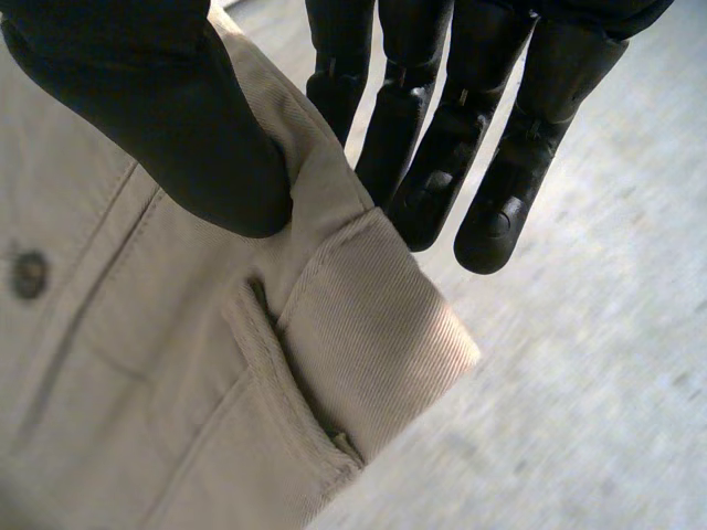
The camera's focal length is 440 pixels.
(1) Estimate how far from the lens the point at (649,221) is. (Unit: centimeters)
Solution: 70.1
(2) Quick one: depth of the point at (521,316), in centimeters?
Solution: 63.3
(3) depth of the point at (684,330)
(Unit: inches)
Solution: 25.2
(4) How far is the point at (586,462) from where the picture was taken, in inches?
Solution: 22.4
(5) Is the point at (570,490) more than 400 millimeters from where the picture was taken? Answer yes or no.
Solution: yes
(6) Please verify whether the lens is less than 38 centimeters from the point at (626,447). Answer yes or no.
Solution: no
